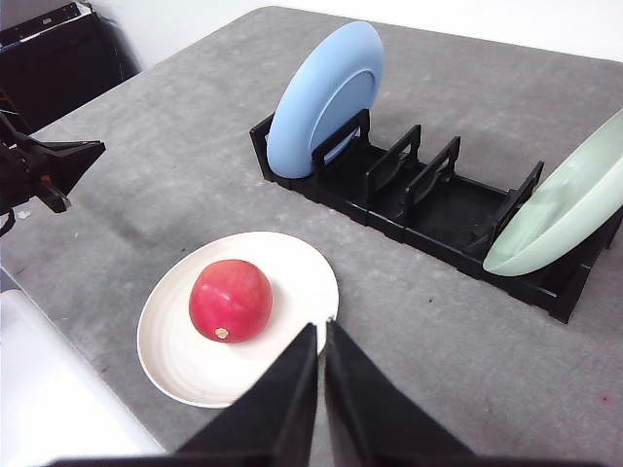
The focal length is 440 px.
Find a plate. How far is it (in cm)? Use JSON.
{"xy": [201, 372], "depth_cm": 41.7}
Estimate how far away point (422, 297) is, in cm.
44.3
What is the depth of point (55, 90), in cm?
154.5
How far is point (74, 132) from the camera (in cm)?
78.2
